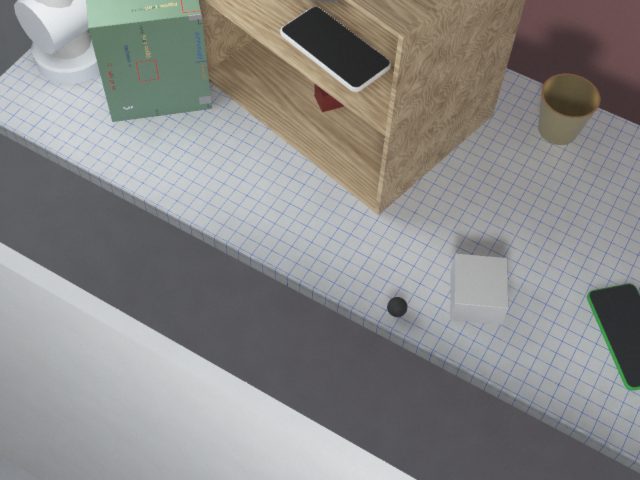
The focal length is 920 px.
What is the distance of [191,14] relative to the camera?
4.287ft

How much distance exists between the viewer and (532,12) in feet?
5.617

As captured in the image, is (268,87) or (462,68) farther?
(268,87)

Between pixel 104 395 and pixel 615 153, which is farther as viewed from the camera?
pixel 615 153

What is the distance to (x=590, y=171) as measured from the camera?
4.703 feet

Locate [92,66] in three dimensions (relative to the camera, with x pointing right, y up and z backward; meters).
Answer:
(-0.367, 0.280, -1.487)

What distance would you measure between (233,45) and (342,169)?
299mm

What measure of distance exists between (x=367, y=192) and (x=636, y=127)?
1.510 ft

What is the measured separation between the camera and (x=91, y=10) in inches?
51.41

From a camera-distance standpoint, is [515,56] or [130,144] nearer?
[130,144]

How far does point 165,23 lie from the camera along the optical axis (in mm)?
1309

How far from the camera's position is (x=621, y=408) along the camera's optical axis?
1.222 m

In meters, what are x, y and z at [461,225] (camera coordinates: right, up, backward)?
(0.211, 0.022, -1.373)

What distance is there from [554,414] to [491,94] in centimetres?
50.0

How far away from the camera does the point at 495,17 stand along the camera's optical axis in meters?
1.239

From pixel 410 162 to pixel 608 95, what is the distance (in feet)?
2.032

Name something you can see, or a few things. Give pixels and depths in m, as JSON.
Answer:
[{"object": "ball", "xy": [397, 307], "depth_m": 1.265}, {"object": "box", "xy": [479, 289], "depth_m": 1.258}]

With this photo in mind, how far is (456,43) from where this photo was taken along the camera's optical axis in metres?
1.195
